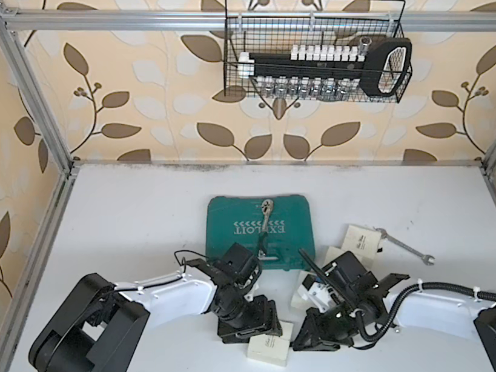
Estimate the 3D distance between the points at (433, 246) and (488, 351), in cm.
58.0
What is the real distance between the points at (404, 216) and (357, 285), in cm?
43.2
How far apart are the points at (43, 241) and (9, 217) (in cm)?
14.0
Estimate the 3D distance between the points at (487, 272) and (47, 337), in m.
0.927
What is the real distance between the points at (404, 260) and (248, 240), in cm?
36.4
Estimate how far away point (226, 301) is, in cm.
71.1
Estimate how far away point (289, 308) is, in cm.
93.8
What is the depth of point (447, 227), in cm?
109.7
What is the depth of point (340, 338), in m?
0.802
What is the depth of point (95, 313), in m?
0.530
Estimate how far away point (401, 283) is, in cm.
68.5
